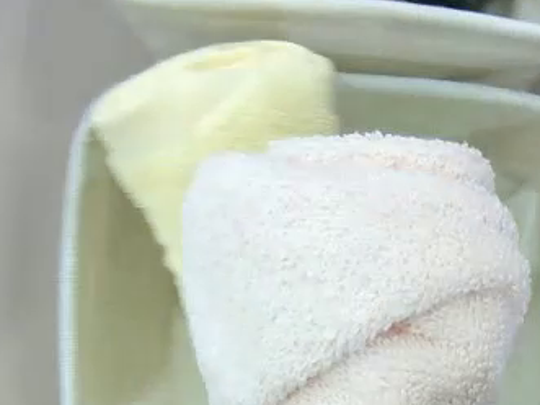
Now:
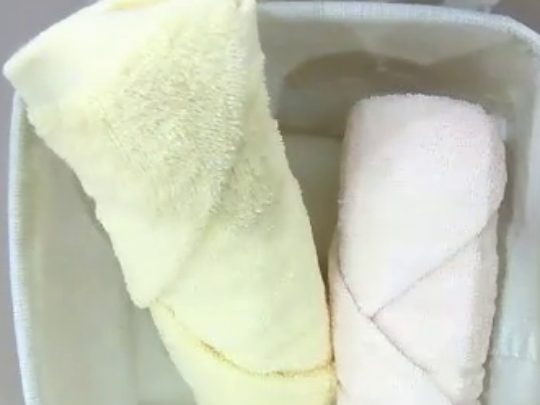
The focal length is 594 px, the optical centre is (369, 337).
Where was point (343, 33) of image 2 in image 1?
[393, 105]
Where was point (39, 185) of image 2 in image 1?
[97, 226]
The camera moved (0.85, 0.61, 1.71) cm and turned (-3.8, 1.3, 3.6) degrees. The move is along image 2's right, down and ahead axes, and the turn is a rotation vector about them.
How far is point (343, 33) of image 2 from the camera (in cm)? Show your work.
Same point in image 1: (393, 105)
Lens distortion: too large to triangulate
Depth ≈ 21.4 cm
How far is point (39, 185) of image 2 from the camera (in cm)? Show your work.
Same point in image 1: (97, 226)
Lens distortion: too large to triangulate
Depth ≈ 20.6 cm
